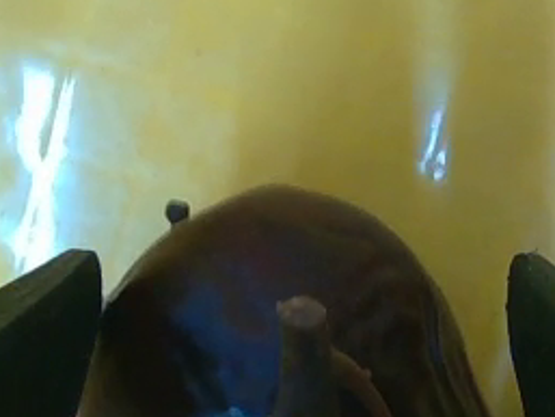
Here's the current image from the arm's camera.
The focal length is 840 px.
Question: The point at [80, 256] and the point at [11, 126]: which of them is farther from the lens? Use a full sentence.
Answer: Of the pair the point at [80, 256] and the point at [11, 126], the one farther out is the point at [11, 126].

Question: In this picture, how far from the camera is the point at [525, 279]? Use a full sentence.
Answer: The distance between the camera and the point at [525, 279] comes out to 13.5 cm.

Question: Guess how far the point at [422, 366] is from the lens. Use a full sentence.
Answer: The distance between the camera and the point at [422, 366] comes out to 13.6 cm.

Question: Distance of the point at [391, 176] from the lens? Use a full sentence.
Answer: The point at [391, 176] has a depth from the camera of 19.5 cm.

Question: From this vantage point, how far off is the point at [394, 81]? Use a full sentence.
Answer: By my estimate, the point at [394, 81] is 19.0 cm from the camera.

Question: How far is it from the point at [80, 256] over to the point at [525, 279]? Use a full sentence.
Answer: distance from the point at [80, 256] to the point at [525, 279] is roughly 7.6 cm

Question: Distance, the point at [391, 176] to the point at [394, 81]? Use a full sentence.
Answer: The real-world distance between the point at [391, 176] and the point at [394, 81] is approximately 2.2 cm.

